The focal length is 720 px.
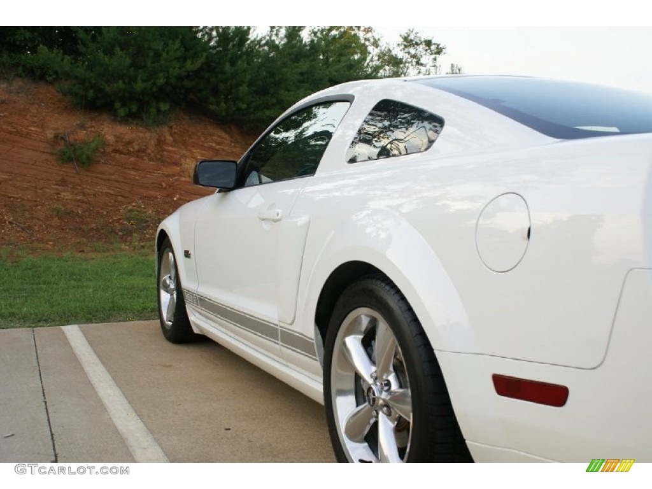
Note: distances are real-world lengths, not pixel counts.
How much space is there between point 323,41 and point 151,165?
6480 millimetres

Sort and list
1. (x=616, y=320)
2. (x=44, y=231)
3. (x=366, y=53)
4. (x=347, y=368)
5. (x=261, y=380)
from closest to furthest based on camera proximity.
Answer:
(x=616, y=320) < (x=347, y=368) < (x=261, y=380) < (x=44, y=231) < (x=366, y=53)

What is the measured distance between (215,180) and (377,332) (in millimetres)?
2056

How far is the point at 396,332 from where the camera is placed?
2457 mm

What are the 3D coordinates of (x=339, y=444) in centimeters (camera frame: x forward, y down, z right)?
(289, 80, 5)

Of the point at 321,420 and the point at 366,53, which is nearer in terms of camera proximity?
the point at 321,420

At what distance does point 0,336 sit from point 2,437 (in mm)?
2521

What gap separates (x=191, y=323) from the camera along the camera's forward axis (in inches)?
205

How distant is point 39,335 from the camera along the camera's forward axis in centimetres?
581

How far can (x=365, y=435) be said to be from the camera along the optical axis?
112 inches

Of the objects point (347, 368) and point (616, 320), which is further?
point (347, 368)

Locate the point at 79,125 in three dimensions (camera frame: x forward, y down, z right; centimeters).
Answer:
(1561, -257, -532)

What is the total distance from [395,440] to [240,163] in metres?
2.37

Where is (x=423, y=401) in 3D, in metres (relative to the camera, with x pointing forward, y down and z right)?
(2.34, 0.51, 0.31)

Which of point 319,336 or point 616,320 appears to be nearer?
point 616,320

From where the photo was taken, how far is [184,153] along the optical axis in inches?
642

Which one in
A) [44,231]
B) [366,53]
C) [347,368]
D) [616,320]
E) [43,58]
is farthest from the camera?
[366,53]

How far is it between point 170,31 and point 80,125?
2.96 metres

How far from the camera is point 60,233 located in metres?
13.2

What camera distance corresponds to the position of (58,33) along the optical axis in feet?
55.6

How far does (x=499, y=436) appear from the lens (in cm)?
212

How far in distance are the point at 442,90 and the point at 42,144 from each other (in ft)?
44.9

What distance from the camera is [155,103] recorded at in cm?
1620
